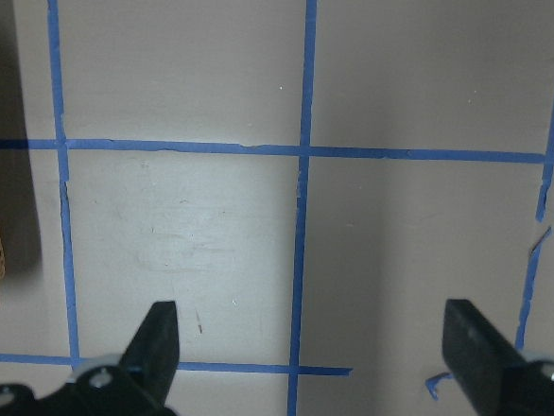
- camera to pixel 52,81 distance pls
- Pixel 52,81 sits about 425 millimeters away.
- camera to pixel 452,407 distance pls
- Pixel 452,407 sits about 490 millimeters away.
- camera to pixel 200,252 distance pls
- Pixel 200,252 sits about 459 millimeters away.
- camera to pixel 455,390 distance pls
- Pixel 455,390 sits about 486 millimeters away.
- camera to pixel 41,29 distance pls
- Pixel 41,29 sits about 414 millimeters away.
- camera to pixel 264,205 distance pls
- Pixel 264,205 sits about 446 millimeters away.
